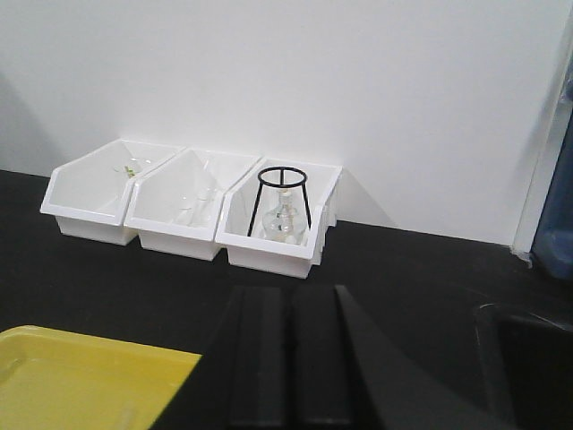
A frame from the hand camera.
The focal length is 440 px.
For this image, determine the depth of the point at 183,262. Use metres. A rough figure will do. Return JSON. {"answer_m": 0.72}
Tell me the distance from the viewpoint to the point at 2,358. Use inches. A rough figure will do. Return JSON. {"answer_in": 20}
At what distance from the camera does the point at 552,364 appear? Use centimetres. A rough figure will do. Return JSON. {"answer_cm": 55}
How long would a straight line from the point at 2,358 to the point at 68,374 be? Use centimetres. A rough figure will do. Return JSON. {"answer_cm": 8}
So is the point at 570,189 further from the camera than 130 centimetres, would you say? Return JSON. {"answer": false}
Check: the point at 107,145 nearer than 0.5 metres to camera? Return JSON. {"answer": false}
